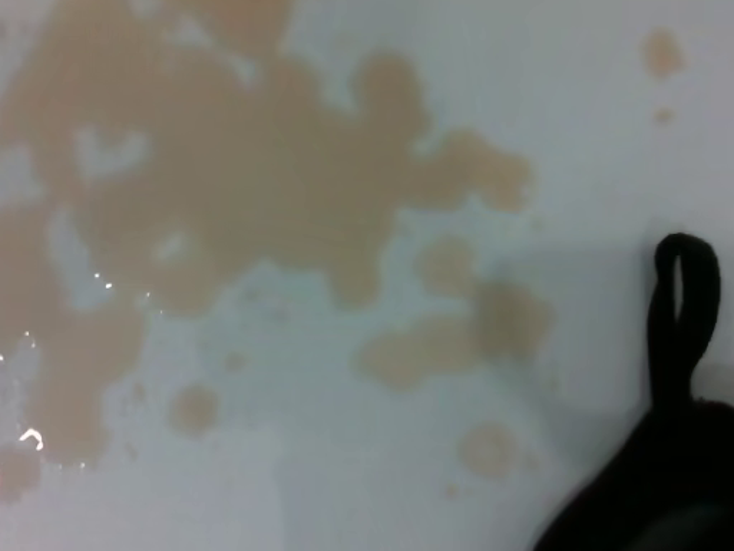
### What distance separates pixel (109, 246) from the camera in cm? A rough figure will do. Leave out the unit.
19

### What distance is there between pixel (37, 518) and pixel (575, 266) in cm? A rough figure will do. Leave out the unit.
13

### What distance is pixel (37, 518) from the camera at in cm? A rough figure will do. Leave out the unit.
18

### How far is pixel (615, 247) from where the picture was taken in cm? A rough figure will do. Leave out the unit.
22

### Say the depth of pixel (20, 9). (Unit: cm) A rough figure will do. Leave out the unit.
20

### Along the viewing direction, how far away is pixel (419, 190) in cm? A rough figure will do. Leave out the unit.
21

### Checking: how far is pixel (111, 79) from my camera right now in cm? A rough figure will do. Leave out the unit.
20

